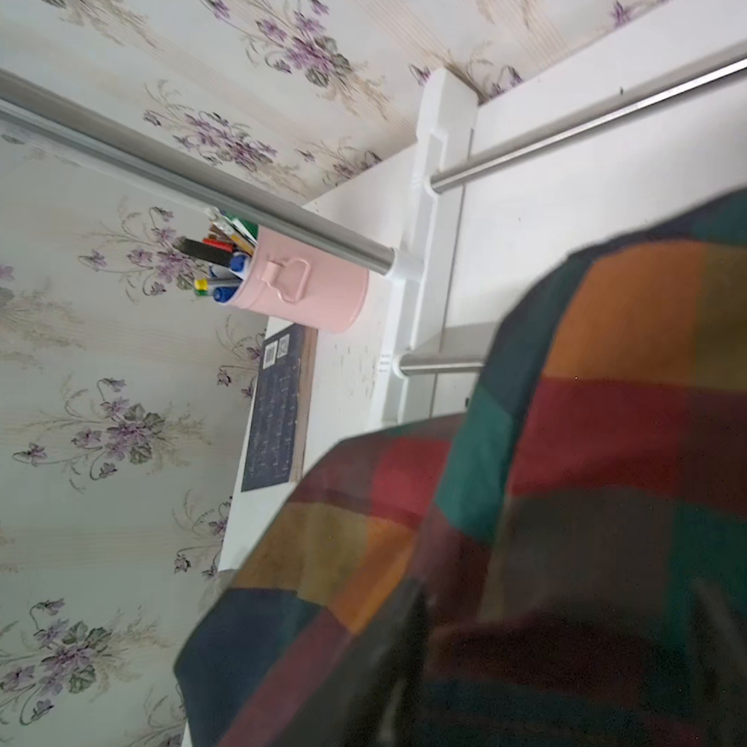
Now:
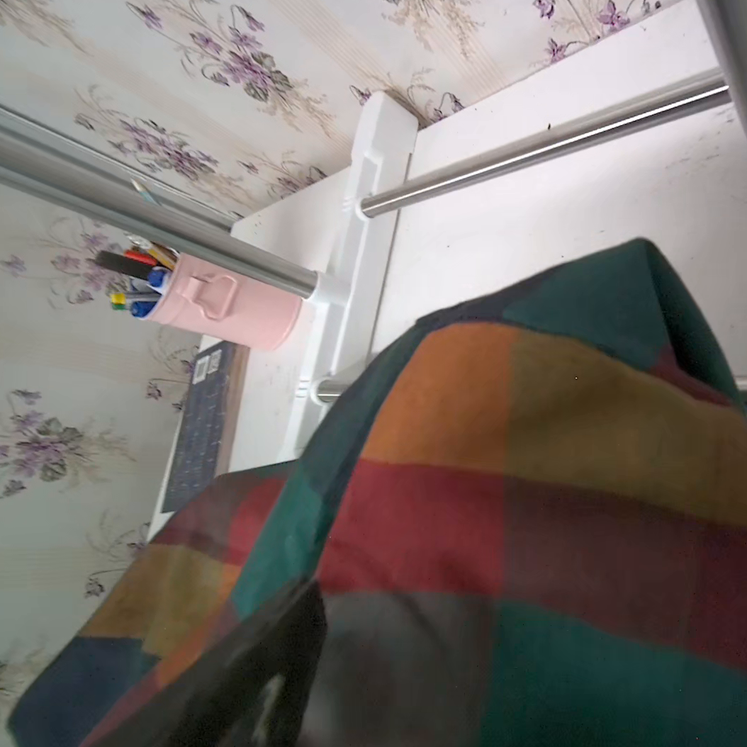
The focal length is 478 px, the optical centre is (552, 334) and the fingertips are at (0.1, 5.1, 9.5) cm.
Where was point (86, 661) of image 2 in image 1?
[241, 610]
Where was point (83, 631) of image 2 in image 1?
[235, 583]
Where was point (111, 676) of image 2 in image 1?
[268, 625]
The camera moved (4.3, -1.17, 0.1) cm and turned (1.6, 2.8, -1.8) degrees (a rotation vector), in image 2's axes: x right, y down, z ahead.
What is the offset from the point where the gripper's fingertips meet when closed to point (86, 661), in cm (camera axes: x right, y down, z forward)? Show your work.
In image 1: (241, 610)
Lens distortion: small
Without the rotation = (241, 610) rotated by (-1.6, -2.8, 1.8) degrees = (192, 627)
Shift in x = 192 - 86 = 106 px
Pixels from centre = 192 - 552 = -360 px
Depth = (focal length × move right - pixels from centre × move ahead) / shift = (478 × 4.3 - (-360) × 0.1) / 106 = (2055.4 - (-36)) / 106 = 2091.4 / 106 = 19.7 cm
Right of the camera ≈ -19.3 cm
Down from the camera ≈ 12.6 cm
Offset = (right, down, depth) - fingertips = (-19.3, 12.6, 19.7) - (0.1, 5.1, 9.5) = (-19.4, 7.5, 10.2) cm
Would the fingertips close on that exact spot? no
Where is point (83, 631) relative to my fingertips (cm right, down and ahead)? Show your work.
In image 1: (235, 583)
Lens distortion: small
Without the rotation = (235, 583) rotated by (-1.6, -2.8, 1.8) degrees = (187, 598)
Shift in x = 187 - 83 = 104 px
Pixels from centre = 187 - 552 = -365 px
Depth = (focal length × move right - pixels from centre × move ahead) / shift = (478 × 4.3 - (-365) × 0.1) / 104 = (2055.4 - (-36.5)) / 104 = 2091.9 / 104 = 20.1 cm
Right of the camera ≈ -19.8 cm
Down from the camera ≈ 11.6 cm
Offset = (right, down, depth) - fingertips = (-19.8, 11.6, 20.1) - (0.1, 5.1, 9.5) = (-19.9, 6.5, 10.6) cm
Would the fingertips close on that exact spot? no
